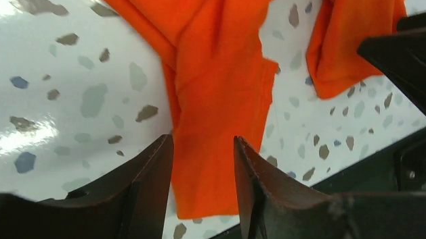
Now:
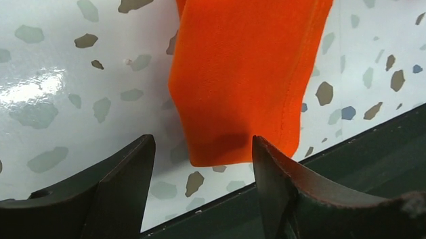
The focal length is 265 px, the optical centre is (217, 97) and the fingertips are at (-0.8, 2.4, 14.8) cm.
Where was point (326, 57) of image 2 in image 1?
[269, 140]
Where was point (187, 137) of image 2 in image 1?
[176, 197]
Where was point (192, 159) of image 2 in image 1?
[179, 214]
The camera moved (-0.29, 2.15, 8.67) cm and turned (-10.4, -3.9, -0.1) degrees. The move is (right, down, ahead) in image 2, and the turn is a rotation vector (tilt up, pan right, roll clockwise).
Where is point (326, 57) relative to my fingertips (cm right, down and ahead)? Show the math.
Match in image 1: (269, 140)
Lens distortion: small
Corrected for the turn = (269, 140) rotated by (10.4, 3.9, 0.1) degrees = (287, 92)
Disparity in x = 287 − 326 = -39 px
Pixels from centre = 287 − 217 = 70 px
Depth = (focal length × move right − pixels from centre × move ahead) ÷ disparity = (265 × (-0.29) − 70 × 8.67) ÷ (-39) = (-76.85 − 606.9) ÷ (-39) = -683.75 ÷ (-39) = 17.5 cm
Right of the camera = (x − centre x) × depth ÷ focal length = (326 − 217) × 17.5 ÷ 265 = 7.2 cm
Down from the camera = (y − centre y) × depth ÷ focal length = (57 − 97) × 17.5 ÷ 265 = -2.6 cm
Offset = (right, down, depth) − fingertips = (7.2, -2.6, 17.5) − (-0.8, 2.4, 14.8) = (8.0, -5.0, 2.7) cm
Between the fingers? no
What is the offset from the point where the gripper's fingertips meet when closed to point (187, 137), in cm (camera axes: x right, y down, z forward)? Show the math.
Match in image 1: (176, 197)
Lens distortion: small
Corrected for the turn = (176, 197) rotated by (10.4, 3.9, 0.1) degrees = (196, 144)
Disparity in x = 196 − 187 = 9 px, too small to triangulate
Estimated depth ≈ 14.4 cm
Right of the camera = (x − centre x) × depth ÷ focal length = (187 − 217) × 14.4 ÷ 265 = -1.6 cm
Down from the camera = (y − centre y) × depth ÷ focal length = (137 − 97) × 14.4 ÷ 265 = 2.2 cm
Offset = (right, down, depth) − fingertips = (-1.6, 2.2, 14.4) − (-0.8, 2.4, 14.8) = (-0.8, -0.2, -0.4) cm
Between the fingers? yes
